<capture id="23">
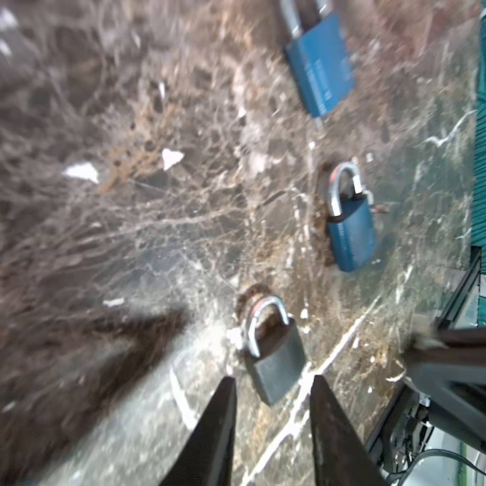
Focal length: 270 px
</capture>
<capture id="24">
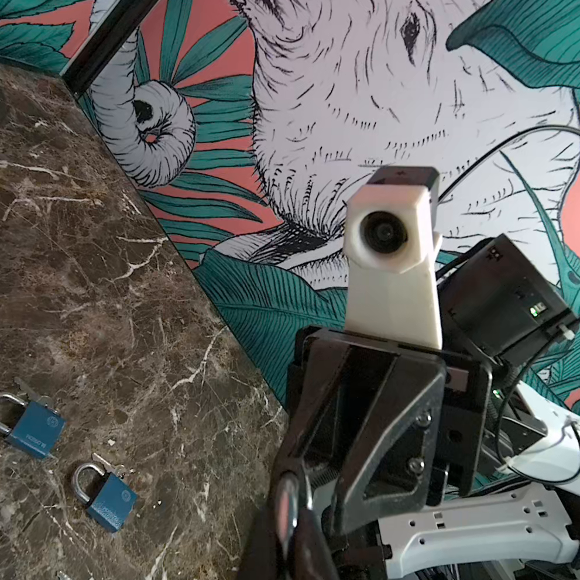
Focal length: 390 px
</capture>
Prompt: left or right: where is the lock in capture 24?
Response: left

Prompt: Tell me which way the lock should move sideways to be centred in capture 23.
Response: left

